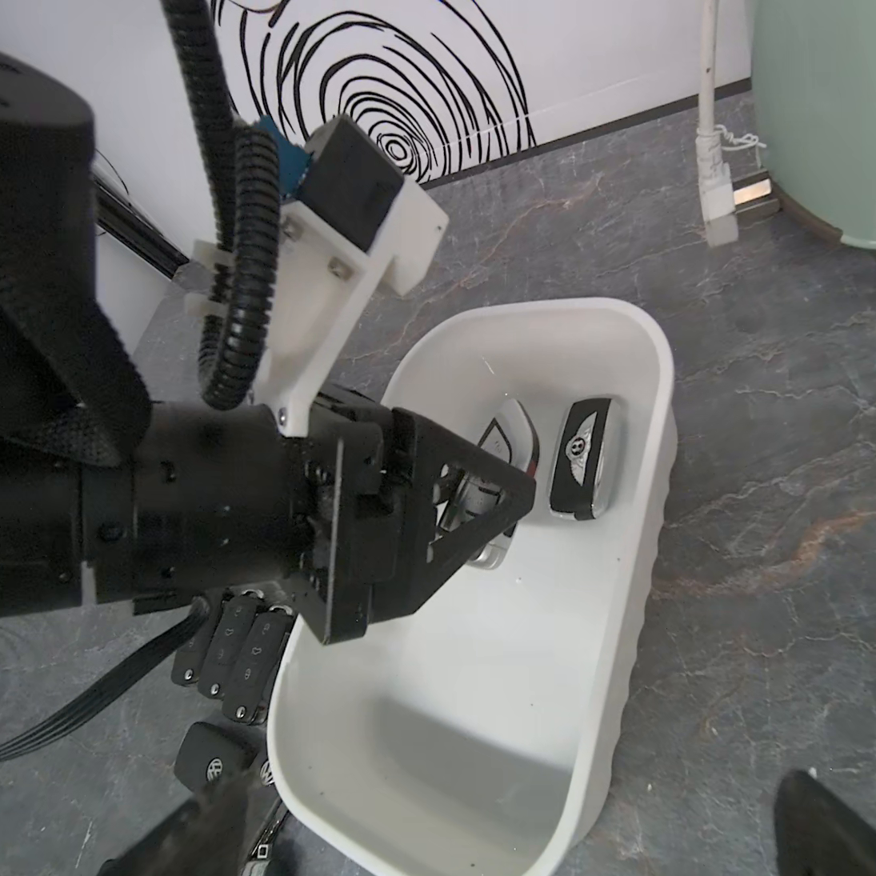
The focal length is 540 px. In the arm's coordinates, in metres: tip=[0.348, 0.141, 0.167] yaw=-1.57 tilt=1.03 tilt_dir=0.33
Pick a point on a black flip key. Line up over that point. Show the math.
Black flip key: pixel (249, 688)
Spot straight below the gripper: (700, 784)
Offset right in the picture ≈ -0.262 m
Offset up in the picture ≈ 0.047 m
Picture right, in the arm's axes = (cos(yaw), sin(yaw)) = (cos(-1.57), sin(-1.57)) = (0.001, -1.000)
Picture up, in the arm's axes = (-sin(yaw), cos(yaw)) = (1.000, 0.001)
Move = offset right * picture right + offset up * picture up = -0.262 * (0.001, -1.000) + 0.047 * (1.000, 0.001) = (0.047, 0.262) m
New position = tip + move = (0.348, 0.141) + (0.047, 0.262) = (0.395, 0.403) m
Distance to move = sqrt(0.047^2 + 0.262^2) = 0.266 m
Already lined up (within 0.02 m)? 0.266 >= 0.02, so no
